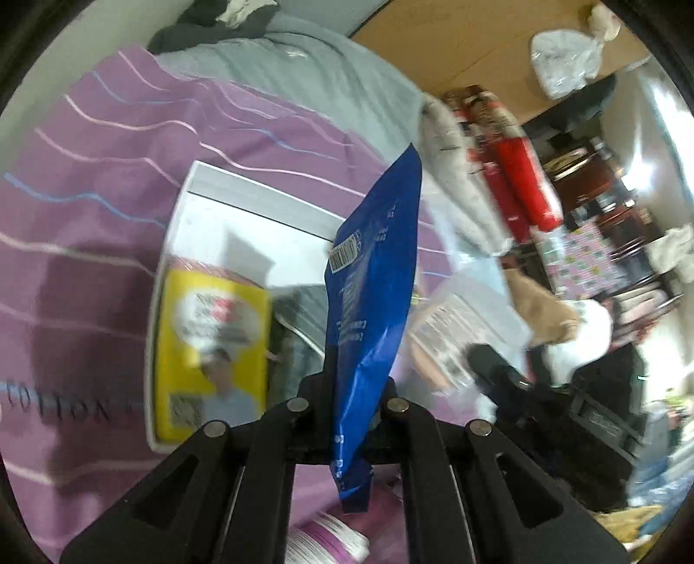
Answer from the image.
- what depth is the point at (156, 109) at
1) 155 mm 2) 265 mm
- 1
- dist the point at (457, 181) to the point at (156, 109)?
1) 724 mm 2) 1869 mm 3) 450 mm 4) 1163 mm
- 1
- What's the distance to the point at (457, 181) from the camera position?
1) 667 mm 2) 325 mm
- 1
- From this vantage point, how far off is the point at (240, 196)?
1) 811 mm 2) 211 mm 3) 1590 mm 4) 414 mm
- 2
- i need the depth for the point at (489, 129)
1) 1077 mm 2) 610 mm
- 2
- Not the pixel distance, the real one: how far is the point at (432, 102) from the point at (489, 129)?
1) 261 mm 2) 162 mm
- 1
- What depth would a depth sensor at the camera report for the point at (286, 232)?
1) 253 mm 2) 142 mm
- 1
